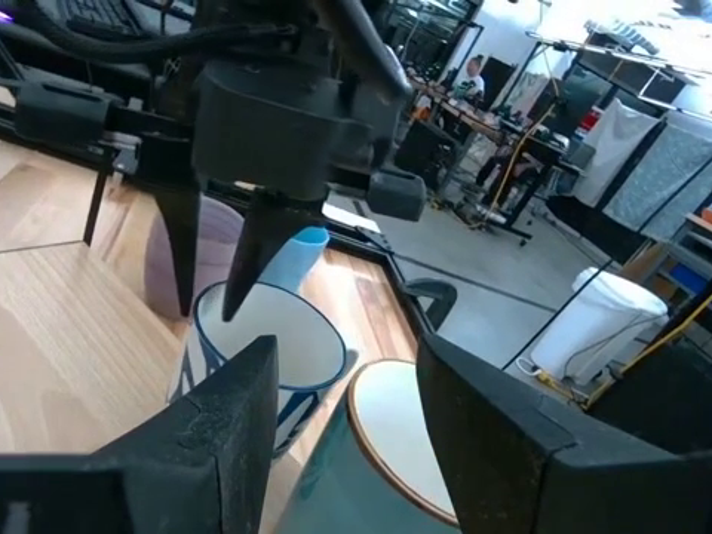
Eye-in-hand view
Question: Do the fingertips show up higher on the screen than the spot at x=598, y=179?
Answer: no

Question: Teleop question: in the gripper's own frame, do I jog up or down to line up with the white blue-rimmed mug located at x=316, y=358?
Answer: down

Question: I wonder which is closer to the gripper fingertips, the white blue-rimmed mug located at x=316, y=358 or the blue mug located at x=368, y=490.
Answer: the blue mug

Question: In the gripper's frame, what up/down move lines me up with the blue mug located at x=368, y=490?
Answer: down: 10.2 cm

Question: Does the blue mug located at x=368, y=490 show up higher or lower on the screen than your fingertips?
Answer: lower

